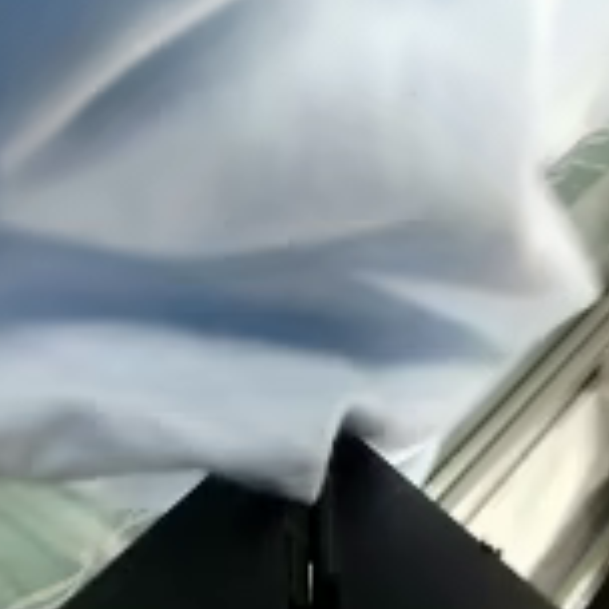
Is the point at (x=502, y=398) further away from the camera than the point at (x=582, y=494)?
no
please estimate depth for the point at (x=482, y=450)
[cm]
34.5 centimetres
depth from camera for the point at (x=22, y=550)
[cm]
19.1 centimetres
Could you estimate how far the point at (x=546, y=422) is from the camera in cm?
37.8 centimetres
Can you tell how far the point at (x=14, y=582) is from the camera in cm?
19.2 centimetres
